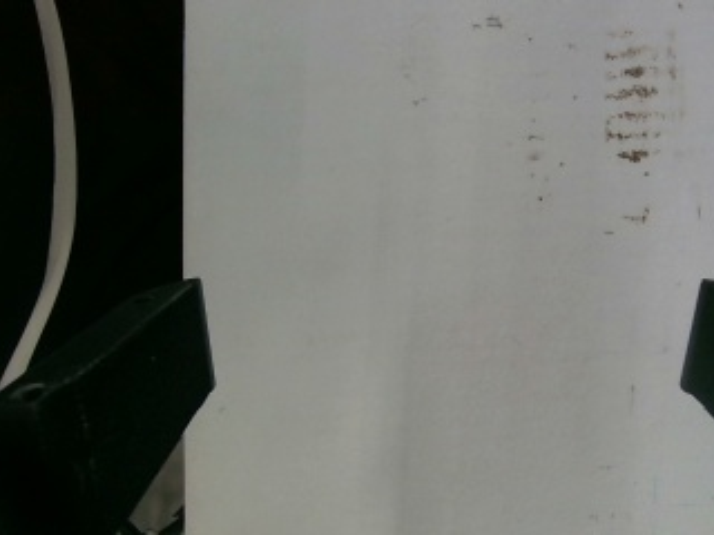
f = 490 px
Prompt: Is pixel (652, 409) nearer the camera than pixel (168, 415), or is it the reverse?
Response: pixel (168, 415)

Prompt: Distance, pixel (608, 54) to the white sheet at pixel (429, 224)?
Response: about 0.132 metres

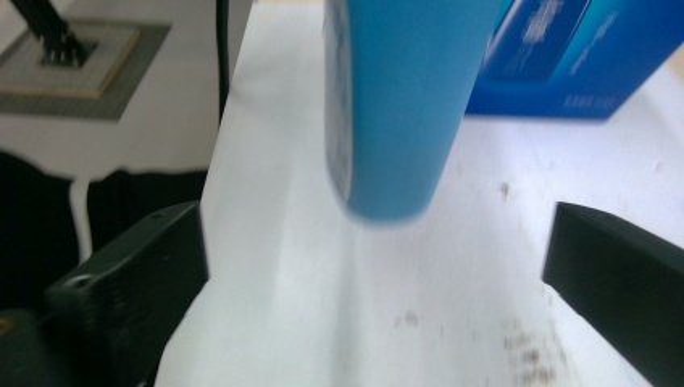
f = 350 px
Prompt: Is the blue box at pixel (581, 57) nearer the camera than pixel (378, 353), or is it the reverse?
Response: pixel (378, 353)

Prompt: Distance, the blue box at pixel (581, 57) to pixel (646, 224)?
Response: about 0.147 metres

